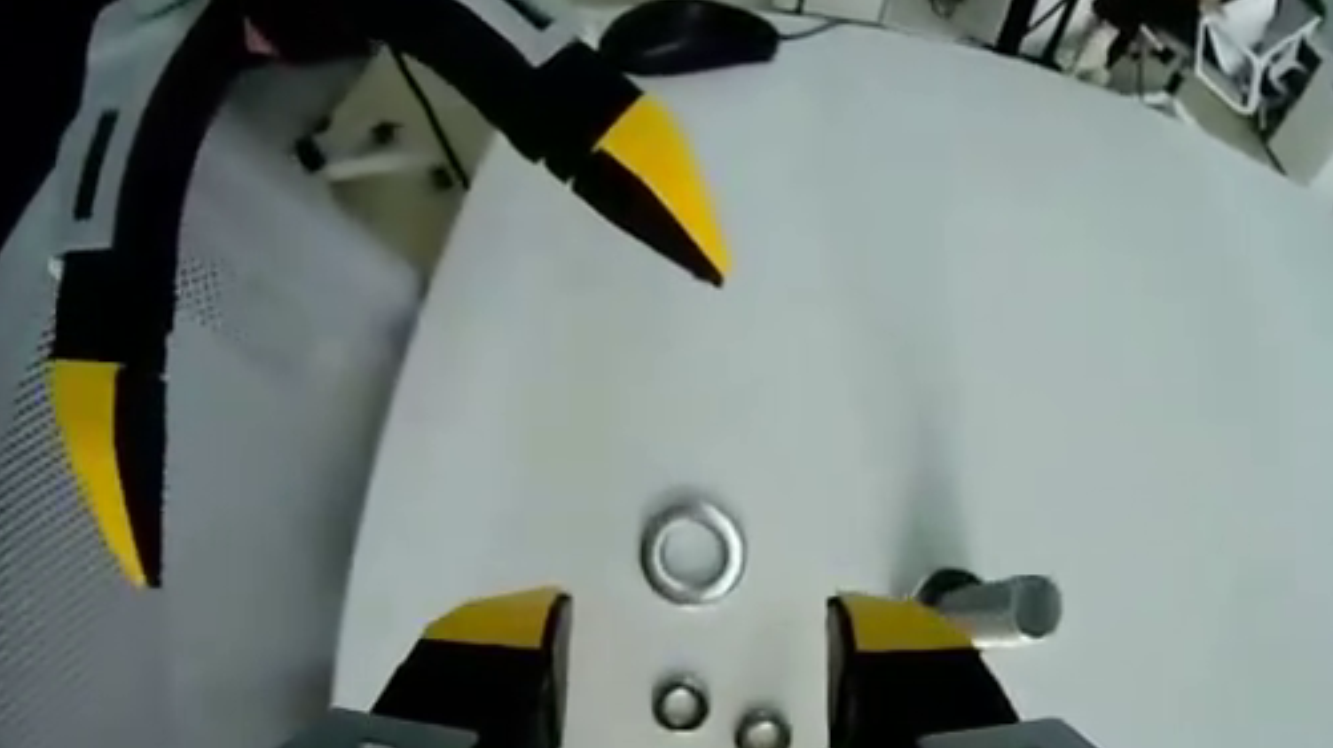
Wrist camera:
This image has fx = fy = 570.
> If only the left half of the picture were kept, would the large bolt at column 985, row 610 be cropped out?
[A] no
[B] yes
B
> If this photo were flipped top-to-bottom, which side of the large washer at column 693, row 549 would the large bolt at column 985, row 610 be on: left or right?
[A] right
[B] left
A
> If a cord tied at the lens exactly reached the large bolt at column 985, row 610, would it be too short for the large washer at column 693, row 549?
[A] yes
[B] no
A
